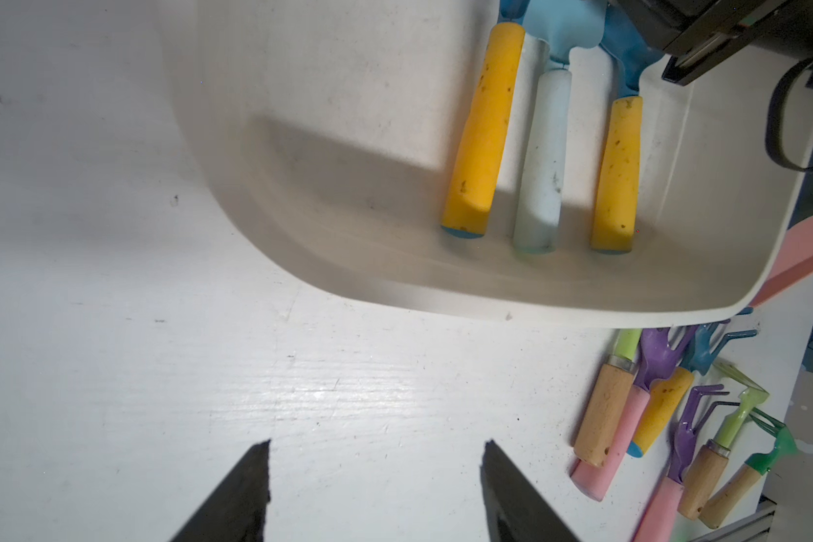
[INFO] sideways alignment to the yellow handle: Right 56 millimeters.
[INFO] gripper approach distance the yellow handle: 125 millimeters.
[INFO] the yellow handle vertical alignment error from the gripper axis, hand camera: Up 68 millimeters.
